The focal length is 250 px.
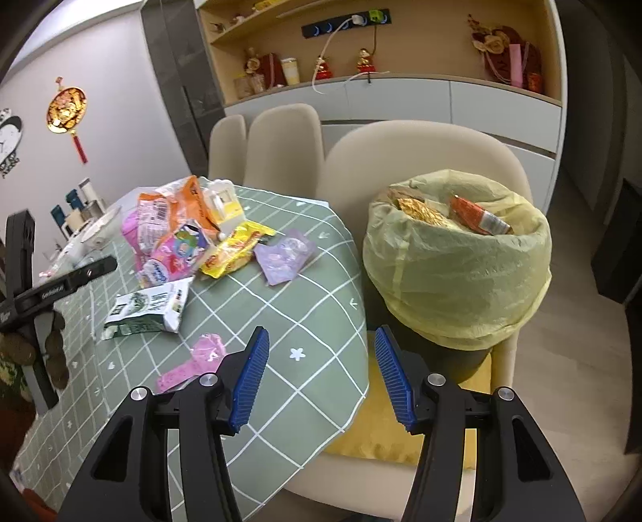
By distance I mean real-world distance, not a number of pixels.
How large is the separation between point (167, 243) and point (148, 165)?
199.6 centimetres

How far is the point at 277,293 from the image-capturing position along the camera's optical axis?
10.82 inches

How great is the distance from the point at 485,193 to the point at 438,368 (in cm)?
26.3

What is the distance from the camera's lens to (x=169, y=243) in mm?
301

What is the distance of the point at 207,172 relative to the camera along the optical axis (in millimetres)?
1785

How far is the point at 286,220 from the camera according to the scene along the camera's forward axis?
0.39m

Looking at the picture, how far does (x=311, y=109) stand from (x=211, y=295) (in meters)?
0.83

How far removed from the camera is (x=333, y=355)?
21.3 centimetres

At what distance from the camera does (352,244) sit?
1.184ft

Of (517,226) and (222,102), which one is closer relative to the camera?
(517,226)

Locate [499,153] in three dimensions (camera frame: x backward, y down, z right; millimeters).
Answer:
(-285, -182, 281)

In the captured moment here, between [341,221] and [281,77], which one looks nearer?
[341,221]

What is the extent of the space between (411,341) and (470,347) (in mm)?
85

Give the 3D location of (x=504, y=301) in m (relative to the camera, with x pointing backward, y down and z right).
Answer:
(-0.197, 0.032, 0.183)

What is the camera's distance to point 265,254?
1.036ft

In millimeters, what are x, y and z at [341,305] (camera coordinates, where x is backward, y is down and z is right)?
(-259, 38, 21)

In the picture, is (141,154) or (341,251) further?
(141,154)

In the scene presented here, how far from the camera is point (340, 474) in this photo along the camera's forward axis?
0.35 meters

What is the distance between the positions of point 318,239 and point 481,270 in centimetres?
21.1

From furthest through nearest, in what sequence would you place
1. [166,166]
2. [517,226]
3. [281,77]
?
[166,166], [281,77], [517,226]

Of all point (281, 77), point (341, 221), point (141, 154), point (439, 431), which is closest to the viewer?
point (439, 431)

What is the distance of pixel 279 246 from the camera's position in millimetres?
333

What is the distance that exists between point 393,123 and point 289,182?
0.69m
